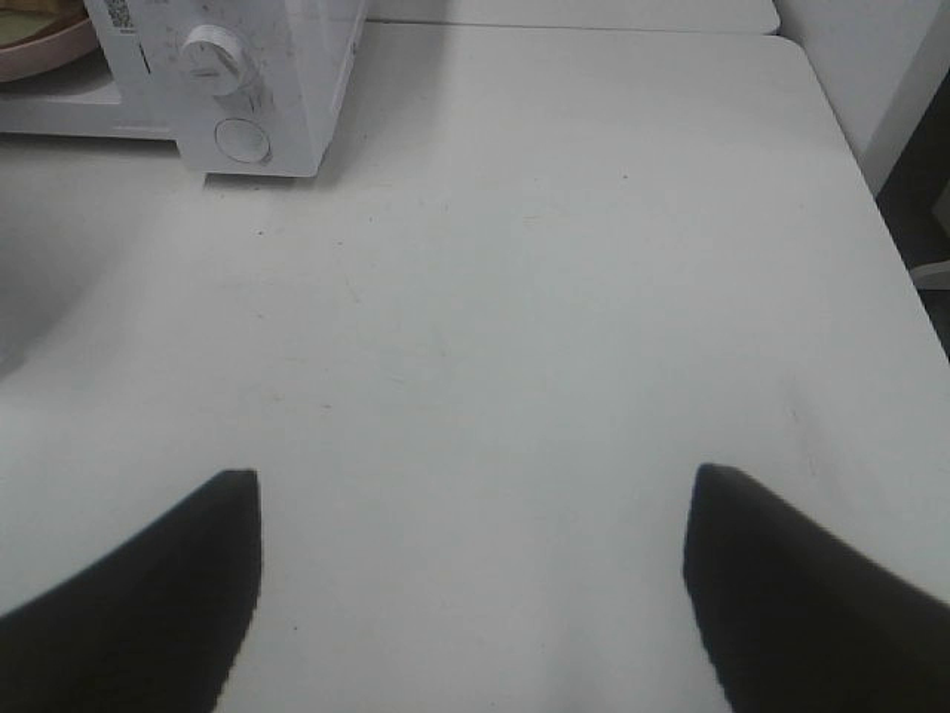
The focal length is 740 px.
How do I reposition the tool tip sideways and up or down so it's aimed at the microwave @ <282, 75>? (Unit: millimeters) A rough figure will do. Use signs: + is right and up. (-110, +54)
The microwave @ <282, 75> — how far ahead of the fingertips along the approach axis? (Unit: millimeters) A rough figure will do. 385
